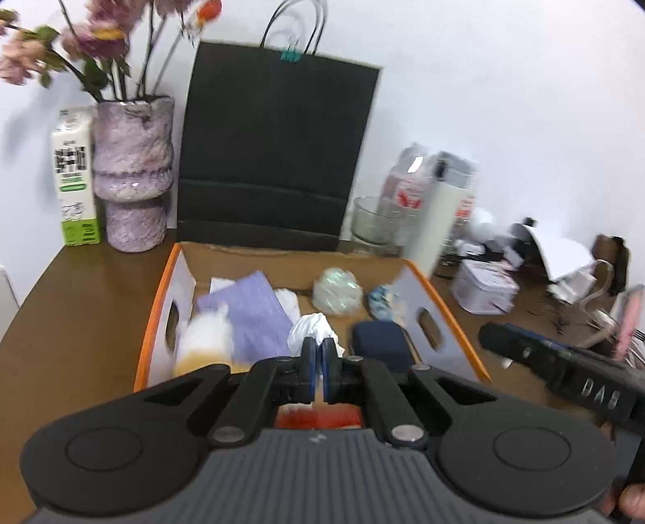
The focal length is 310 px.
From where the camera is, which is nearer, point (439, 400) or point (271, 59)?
point (439, 400)

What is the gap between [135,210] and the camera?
392mm

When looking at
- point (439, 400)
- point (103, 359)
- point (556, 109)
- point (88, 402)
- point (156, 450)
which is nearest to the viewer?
point (156, 450)

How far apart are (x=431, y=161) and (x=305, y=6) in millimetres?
341

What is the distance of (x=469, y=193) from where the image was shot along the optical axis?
0.562 metres

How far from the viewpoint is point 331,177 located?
0.424 meters

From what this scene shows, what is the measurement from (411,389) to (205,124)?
0.392 meters

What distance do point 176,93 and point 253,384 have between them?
48.0 centimetres

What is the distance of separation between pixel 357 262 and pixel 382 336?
0.114 meters

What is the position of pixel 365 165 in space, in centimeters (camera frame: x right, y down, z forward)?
(7.8, -17.8, 53.9)

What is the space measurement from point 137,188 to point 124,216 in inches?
2.30

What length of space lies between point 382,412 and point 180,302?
310mm

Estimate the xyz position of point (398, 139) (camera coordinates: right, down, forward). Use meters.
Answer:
(0.139, -0.225, 0.519)

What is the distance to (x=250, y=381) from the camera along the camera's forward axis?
0.272ft

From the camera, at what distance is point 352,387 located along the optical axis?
0.318ft

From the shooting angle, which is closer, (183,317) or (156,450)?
(156,450)

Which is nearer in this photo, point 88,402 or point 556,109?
point 88,402

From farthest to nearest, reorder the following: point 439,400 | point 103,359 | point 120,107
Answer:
point 120,107, point 103,359, point 439,400

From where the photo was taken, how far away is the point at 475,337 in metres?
0.431

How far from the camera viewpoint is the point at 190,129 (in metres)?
0.352

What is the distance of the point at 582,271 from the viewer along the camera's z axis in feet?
1.952

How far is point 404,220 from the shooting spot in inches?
20.89

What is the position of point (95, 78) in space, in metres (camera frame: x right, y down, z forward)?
(-0.295, -0.243, 0.260)
